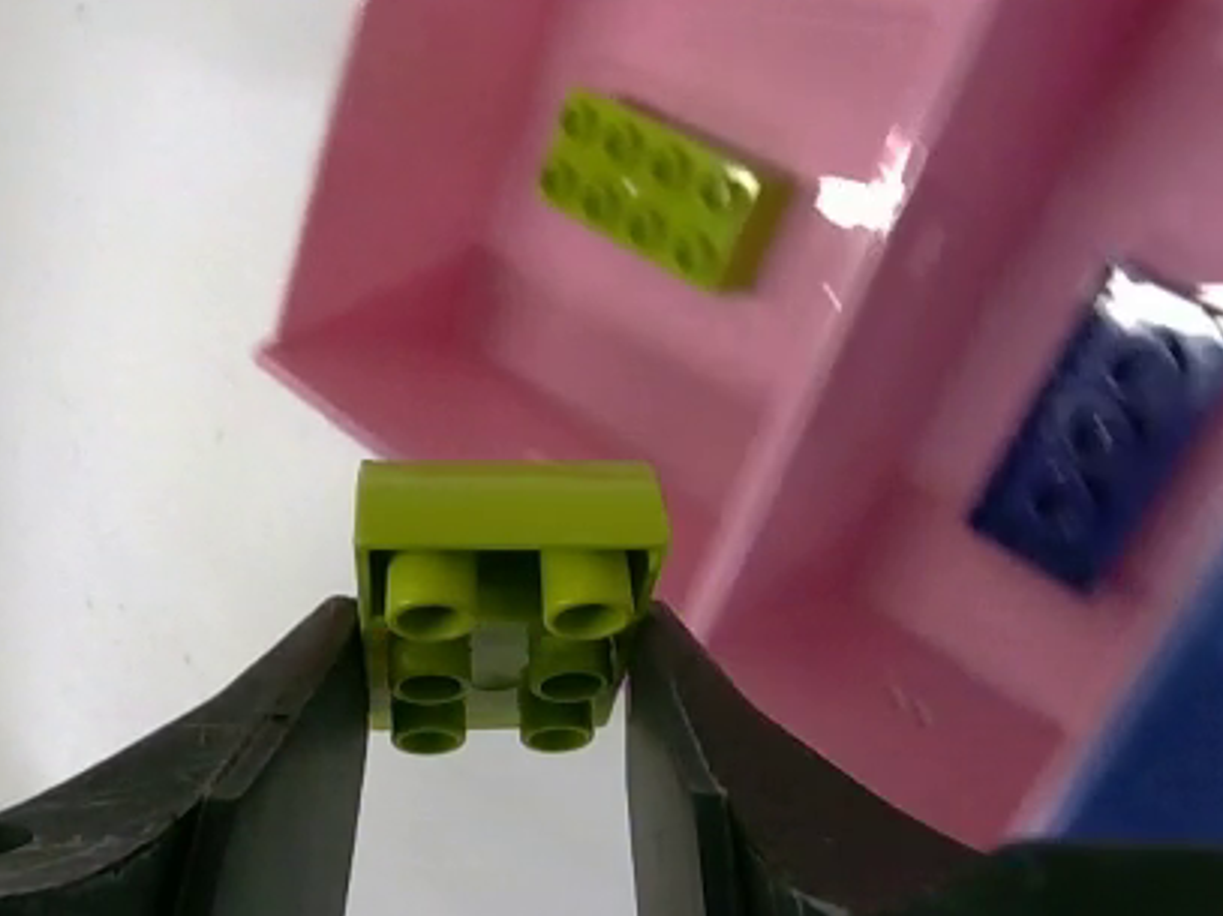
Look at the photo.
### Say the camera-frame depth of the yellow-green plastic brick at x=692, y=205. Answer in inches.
11.4 in

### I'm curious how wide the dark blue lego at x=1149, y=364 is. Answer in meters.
0.030 m

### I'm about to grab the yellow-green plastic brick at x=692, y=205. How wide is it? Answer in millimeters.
32 mm

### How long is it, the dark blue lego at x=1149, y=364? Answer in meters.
0.063 m

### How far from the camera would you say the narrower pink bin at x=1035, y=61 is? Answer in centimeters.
21.1 cm

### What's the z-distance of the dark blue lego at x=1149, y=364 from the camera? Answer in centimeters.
23.6 cm

